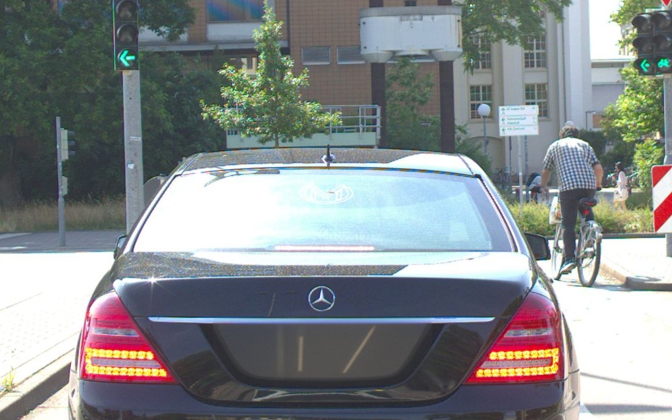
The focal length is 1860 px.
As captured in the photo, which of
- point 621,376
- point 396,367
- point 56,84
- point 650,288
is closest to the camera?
point 396,367

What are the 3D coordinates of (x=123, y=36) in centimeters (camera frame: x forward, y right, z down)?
(5989, -680, -554)

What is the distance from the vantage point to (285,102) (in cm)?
4822

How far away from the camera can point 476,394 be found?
6082 millimetres

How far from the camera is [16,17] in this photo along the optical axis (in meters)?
60.7

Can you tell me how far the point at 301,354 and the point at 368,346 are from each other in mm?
216

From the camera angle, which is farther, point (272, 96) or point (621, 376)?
point (272, 96)

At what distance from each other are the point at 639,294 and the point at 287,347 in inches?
567

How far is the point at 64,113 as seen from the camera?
197 ft

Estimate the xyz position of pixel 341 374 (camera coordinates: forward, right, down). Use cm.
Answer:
(602, 2, 53)

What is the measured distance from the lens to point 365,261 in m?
6.42

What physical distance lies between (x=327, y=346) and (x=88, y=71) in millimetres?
54443

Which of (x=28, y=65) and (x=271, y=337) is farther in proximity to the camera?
(x=28, y=65)

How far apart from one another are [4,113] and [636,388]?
4798cm

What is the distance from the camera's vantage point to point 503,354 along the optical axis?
6.06 m

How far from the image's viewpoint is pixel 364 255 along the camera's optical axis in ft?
21.3

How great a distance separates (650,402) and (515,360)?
5589 millimetres

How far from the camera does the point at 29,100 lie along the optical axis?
193ft

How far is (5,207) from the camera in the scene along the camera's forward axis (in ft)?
210

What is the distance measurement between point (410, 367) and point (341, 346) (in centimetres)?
23

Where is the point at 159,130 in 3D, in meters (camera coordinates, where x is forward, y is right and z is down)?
(62.13, -5.87, -2.61)

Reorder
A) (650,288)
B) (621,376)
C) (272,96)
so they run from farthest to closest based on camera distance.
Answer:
1. (272,96)
2. (650,288)
3. (621,376)

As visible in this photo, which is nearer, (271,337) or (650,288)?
(271,337)
